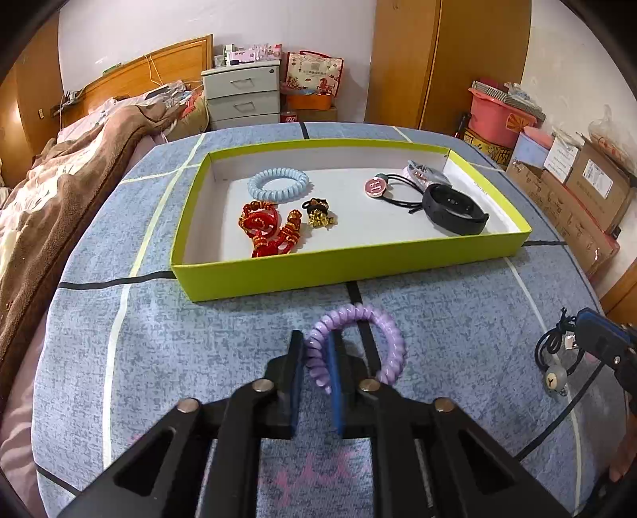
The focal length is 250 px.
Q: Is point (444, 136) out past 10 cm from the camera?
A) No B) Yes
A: B) Yes
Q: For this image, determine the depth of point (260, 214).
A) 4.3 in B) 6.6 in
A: B) 6.6 in
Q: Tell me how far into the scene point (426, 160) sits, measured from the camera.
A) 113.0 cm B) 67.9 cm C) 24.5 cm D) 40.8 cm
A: C) 24.5 cm
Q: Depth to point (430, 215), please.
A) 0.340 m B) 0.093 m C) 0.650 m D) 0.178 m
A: D) 0.178 m
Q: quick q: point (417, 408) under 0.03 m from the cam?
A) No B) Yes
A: A) No
